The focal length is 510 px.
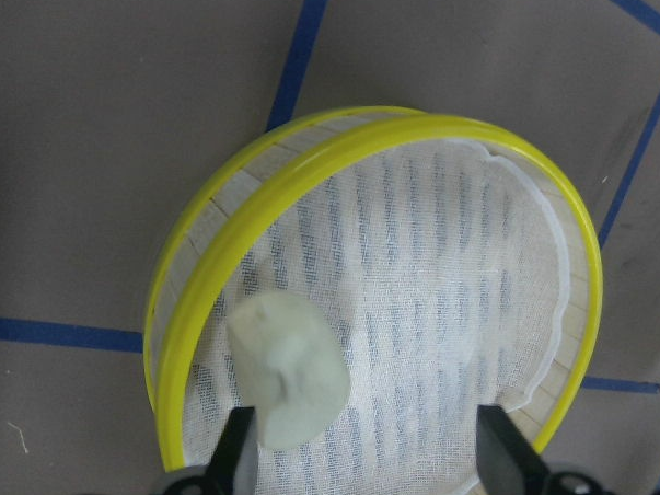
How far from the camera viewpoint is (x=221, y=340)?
0.698ft

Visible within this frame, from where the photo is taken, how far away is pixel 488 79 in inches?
10.43

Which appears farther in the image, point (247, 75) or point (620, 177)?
point (620, 177)

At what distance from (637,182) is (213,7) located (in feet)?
0.96

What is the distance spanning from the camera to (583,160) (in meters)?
0.31

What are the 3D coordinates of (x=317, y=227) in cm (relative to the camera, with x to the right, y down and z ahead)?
(-0.5, -0.9, 21.6)

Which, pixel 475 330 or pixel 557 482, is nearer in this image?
pixel 557 482

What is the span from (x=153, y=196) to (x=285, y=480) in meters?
0.15

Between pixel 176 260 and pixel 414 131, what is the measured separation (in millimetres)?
105

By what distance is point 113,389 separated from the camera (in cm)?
23.1

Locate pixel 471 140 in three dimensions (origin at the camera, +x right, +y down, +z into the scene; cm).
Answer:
(5.8, -4.4, 20.7)

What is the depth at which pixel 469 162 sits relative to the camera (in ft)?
0.77

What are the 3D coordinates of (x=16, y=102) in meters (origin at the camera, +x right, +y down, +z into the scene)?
(-0.114, -0.053, 0.183)

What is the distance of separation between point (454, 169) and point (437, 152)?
14mm

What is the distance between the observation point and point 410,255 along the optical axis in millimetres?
248

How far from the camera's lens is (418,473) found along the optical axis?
293 millimetres

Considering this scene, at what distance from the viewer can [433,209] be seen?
242 mm

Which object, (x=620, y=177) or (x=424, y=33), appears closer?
(x=424, y=33)

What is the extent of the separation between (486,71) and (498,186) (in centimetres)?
6.4

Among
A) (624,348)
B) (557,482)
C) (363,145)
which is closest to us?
(557,482)

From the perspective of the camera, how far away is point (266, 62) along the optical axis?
215 millimetres

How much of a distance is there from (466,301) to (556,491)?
0.518 feet

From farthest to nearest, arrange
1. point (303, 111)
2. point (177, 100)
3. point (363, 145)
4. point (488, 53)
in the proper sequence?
point (488, 53)
point (303, 111)
point (177, 100)
point (363, 145)
